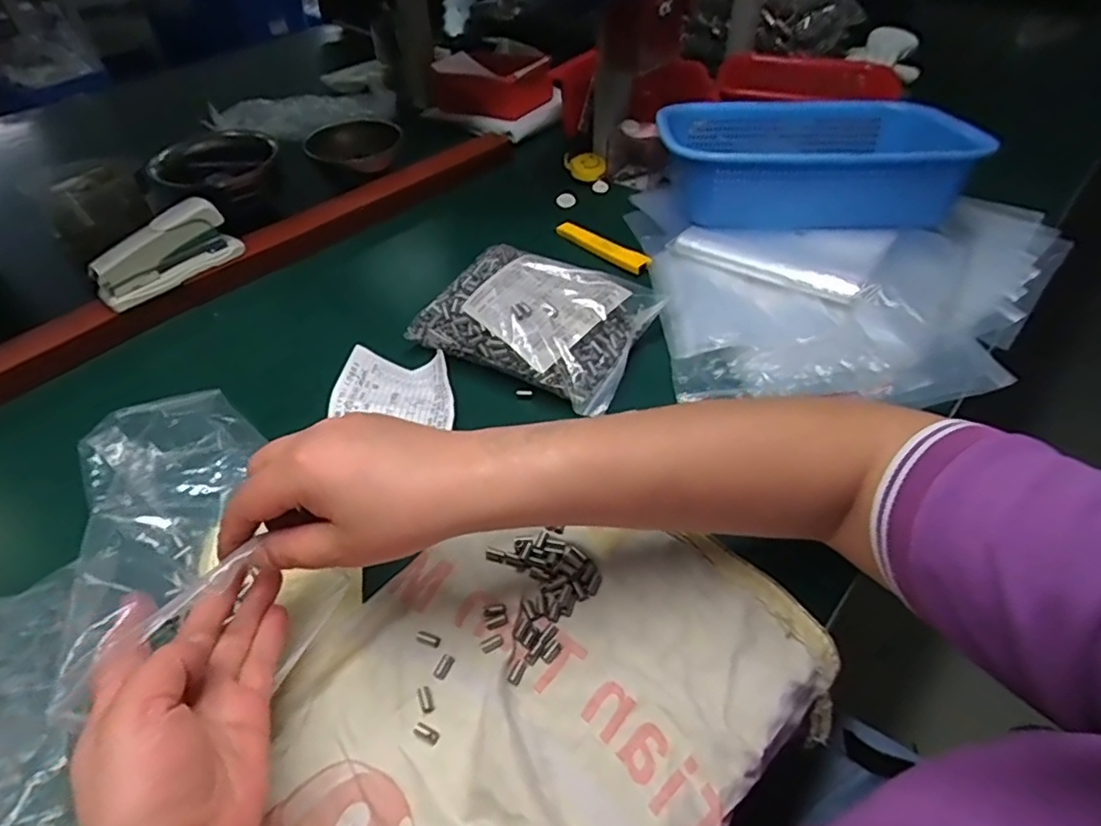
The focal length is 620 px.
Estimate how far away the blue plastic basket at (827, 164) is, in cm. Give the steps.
Edges: (664, 147), (999, 147)
True span ≈ 33.7 cm
Span in pixels = 999 - 664 = 335 px
Depth = focal length × true span / span in pixels = 620 × 33.7 / 335 = 62.4 cm
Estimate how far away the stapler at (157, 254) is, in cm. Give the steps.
Edges: (96, 283), (223, 222)
True span ≈ 12.6 cm
Span in pixels = √((223 - 96)² + (283 - 222)²) = 141 px
Depth = focal length × true span / span in pixels = 620 × 12.6 / 141 = 55.4 cm
